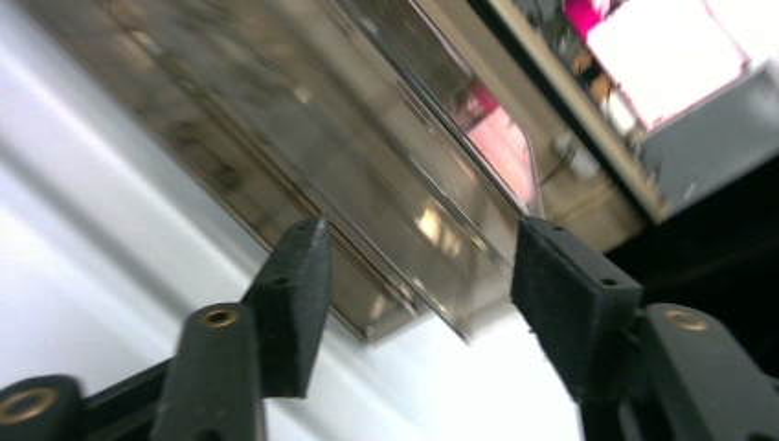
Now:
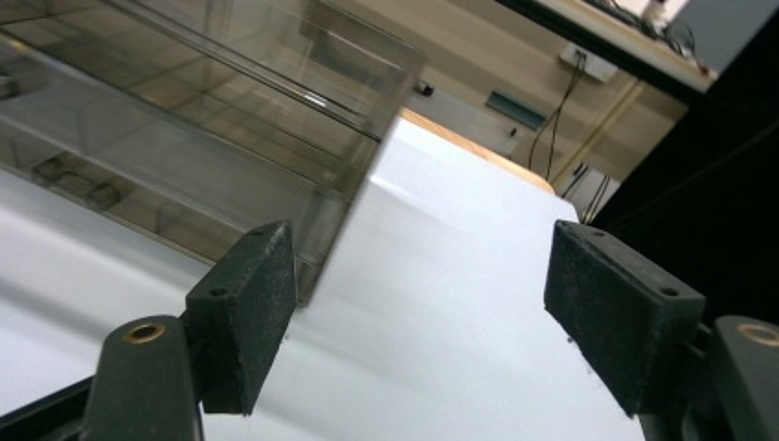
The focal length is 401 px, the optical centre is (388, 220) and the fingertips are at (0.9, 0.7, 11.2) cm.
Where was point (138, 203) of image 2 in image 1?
[251, 198]
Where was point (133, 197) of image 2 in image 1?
[248, 191]
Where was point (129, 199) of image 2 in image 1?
[244, 192]
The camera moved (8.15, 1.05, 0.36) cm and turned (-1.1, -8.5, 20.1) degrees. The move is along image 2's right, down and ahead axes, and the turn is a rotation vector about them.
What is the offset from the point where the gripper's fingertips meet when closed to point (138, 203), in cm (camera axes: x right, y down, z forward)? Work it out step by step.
In image 1: (251, 198)
Lens distortion: small
Corrected for the turn = (251, 198) rotated by (1.1, 8.5, -20.1) degrees = (313, 228)
Disparity in x = 313 − 138 = 175 px
Pixels from centre = 313 − 388 = -75 px
Depth = (focal length × move right − pixels from centre × move ahead) / disparity = (401 × 8.15 − (-75) × 0.36) / 175 = (3268.15 − (-27)) / 175 = 3295.15 / 175 = 18.8 cm
Right of the camera = (x − centre x) × depth / focal length = (138 − 388) × 18.8 / 401 = -11.7 cm
Down from the camera = (y − centre y) × depth / focal length = (203 − 220) × 18.8 / 401 = -0.8 cm
From the fingertips = (right, down, depth) − fingertips = (-11.7, -0.8, 18.8) − (0.9, 0.7, 11.2) = (-12.6, -1.5, 7.6) cm
Between the fingers? no
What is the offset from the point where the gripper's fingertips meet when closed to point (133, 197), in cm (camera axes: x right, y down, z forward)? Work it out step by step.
In image 1: (248, 191)
Lens distortion: small
Corrected for the turn = (248, 191) rotated by (1.1, 8.5, -20.1) degrees = (308, 223)
Disparity in x = 308 − 133 = 175 px
Pixels from centre = 308 − 388 = -80 px
Depth = (focal length × move right − pixels from centre × move ahead) / disparity = (401 × 8.15 − (-80) × 0.36) / 175 = (3268.15 − (-28.8)) / 175 = 3296.95 / 175 = 18.8 cm
Right of the camera ≈ -12.1 cm
Down from the camera ≈ -1.1 cm
From the fingertips = (right, down, depth) − fingertips = (-12.1, -1.1, 18.8) − (0.9, 0.7, 11.2) = (-13.0, -1.8, 7.6) cm
Between the fingers? no
